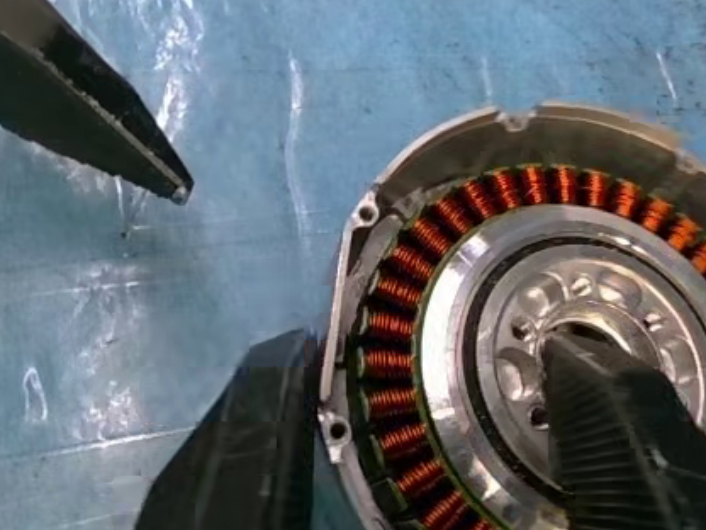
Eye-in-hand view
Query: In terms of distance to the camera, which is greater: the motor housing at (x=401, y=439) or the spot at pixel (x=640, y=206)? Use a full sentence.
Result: Of the two, the motor housing at (x=401, y=439) and the spot at pixel (x=640, y=206), the farther is the spot at pixel (x=640, y=206).
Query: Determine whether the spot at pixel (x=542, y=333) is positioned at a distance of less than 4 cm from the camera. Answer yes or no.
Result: no
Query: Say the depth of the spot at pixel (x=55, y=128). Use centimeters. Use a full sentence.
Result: The distance from the camera to the spot at pixel (x=55, y=128) is 10.8 cm.
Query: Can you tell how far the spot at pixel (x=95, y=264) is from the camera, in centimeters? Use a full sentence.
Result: Relative to the camera, the spot at pixel (x=95, y=264) sits at a depth of 12.5 cm.
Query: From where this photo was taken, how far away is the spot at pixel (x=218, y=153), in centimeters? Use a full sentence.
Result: Seen from the camera, the spot at pixel (x=218, y=153) lies at a depth of 13.9 cm.
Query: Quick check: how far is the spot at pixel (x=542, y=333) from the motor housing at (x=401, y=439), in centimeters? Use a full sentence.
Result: The actual distance between the spot at pixel (x=542, y=333) and the motor housing at (x=401, y=439) is close to 2.8 cm.
